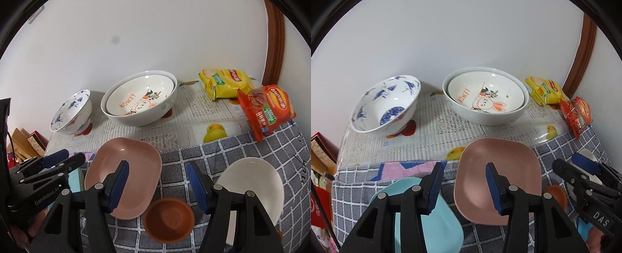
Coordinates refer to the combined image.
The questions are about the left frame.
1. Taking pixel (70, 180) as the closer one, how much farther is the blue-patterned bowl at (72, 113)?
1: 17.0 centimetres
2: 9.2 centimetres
1
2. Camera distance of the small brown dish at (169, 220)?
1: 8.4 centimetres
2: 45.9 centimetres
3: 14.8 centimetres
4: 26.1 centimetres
3
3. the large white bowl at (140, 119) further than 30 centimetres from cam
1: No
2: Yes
1
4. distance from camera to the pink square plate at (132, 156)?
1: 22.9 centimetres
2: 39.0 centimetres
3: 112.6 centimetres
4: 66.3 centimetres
1
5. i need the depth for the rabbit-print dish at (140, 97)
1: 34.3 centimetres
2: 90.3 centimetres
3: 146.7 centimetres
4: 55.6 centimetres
1
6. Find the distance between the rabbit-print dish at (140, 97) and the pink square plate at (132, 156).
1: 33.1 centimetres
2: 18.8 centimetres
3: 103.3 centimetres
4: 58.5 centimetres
2
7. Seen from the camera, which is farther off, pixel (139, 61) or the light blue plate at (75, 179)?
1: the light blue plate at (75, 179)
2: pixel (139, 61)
2
